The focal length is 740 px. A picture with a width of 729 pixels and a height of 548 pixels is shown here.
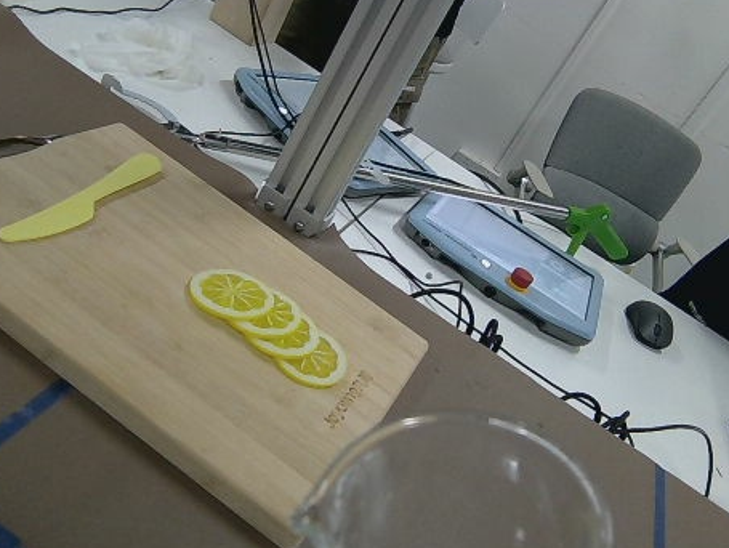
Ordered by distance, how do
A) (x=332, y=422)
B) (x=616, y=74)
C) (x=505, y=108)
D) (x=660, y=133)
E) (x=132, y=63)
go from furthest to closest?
(x=505, y=108) → (x=616, y=74) → (x=660, y=133) → (x=132, y=63) → (x=332, y=422)

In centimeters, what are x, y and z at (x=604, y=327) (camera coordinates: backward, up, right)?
(-108.9, -7.9, 35.5)

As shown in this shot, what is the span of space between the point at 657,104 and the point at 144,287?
86.56 inches

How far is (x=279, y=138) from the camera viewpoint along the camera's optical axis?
104.7 cm

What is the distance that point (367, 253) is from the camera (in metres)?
0.922

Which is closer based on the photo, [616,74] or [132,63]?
[132,63]

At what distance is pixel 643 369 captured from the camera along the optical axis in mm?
1047

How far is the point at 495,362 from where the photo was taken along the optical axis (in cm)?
66.2

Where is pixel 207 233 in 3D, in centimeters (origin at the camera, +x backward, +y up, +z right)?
(-57.7, 3.2, -12.1)

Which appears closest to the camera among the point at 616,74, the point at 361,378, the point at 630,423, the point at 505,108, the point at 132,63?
the point at 361,378

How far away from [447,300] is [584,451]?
1.036 ft

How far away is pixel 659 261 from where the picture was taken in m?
2.135

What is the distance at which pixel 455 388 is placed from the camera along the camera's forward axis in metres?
0.606

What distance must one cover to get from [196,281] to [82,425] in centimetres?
13.6

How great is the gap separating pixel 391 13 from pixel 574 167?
64.46 inches

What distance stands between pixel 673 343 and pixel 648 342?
0.090 meters

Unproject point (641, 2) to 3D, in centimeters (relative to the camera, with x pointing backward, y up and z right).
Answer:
(-221.6, 83.7, 85.4)

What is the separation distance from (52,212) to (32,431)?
0.168m

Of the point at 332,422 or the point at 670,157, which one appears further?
the point at 670,157

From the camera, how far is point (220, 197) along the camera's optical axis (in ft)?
2.049

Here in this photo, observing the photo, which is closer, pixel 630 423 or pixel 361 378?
pixel 361 378

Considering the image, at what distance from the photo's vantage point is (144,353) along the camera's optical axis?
45.2cm

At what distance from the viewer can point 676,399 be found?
1021mm
